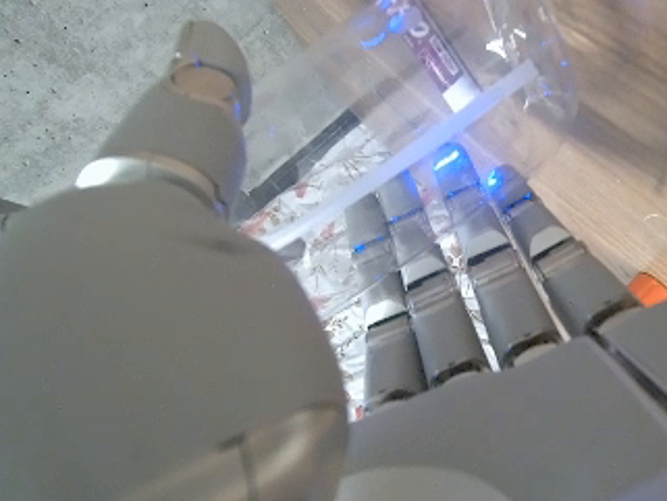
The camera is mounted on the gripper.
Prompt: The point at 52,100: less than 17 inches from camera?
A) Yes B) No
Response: B

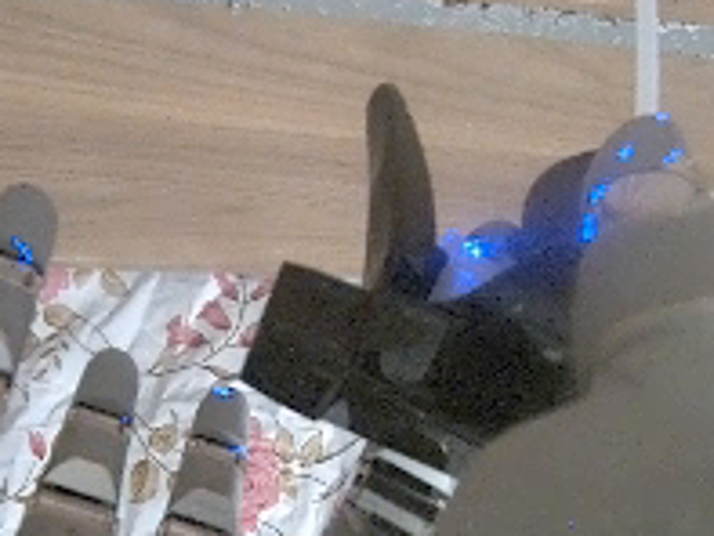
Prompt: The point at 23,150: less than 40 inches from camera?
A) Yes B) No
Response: A

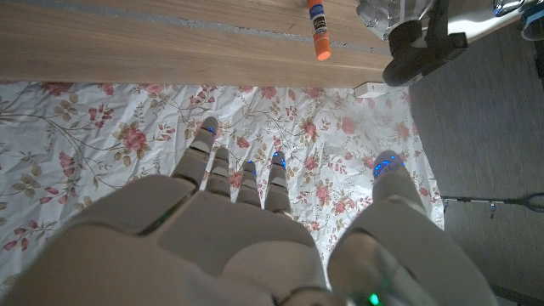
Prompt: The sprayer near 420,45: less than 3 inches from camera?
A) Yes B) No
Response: B

